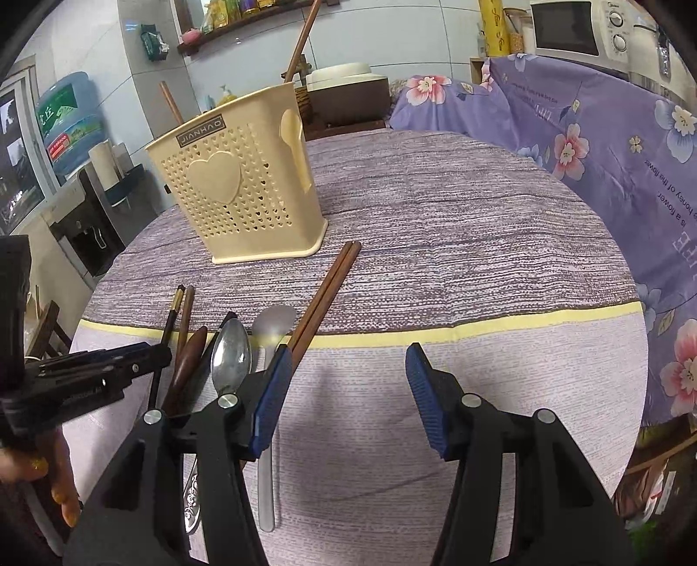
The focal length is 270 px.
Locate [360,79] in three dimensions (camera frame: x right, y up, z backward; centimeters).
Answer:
(3.0, 53.4, -56.1)

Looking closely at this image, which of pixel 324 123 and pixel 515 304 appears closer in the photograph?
pixel 515 304

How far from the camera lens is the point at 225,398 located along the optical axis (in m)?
0.074

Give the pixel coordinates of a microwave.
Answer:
(571, 26)

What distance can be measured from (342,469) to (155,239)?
47.2 cm

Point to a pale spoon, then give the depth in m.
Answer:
(272, 327), 0.195 m

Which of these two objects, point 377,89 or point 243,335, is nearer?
point 243,335

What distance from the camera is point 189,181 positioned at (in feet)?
0.653

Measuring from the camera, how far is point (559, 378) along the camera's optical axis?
0.382ft

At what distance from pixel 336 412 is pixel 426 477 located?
0.064 metres

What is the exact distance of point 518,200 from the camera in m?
0.242

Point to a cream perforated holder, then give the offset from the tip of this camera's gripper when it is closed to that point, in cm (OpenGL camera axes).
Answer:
[235,191], offset (-9.8, 11.3, -7.6)

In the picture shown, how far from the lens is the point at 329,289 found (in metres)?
0.206

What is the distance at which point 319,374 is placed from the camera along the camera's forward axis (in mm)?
162

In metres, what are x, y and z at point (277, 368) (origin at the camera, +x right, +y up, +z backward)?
(-0.028, -0.034, -0.097)

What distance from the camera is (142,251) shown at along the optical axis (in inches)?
14.47

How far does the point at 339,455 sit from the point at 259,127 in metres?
0.215

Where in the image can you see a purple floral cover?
[587, 130]

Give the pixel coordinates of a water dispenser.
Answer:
(65, 126)

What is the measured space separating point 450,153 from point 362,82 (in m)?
0.396

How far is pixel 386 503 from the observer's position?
97 millimetres

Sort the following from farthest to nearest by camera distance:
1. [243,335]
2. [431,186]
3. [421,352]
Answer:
[431,186] > [243,335] > [421,352]
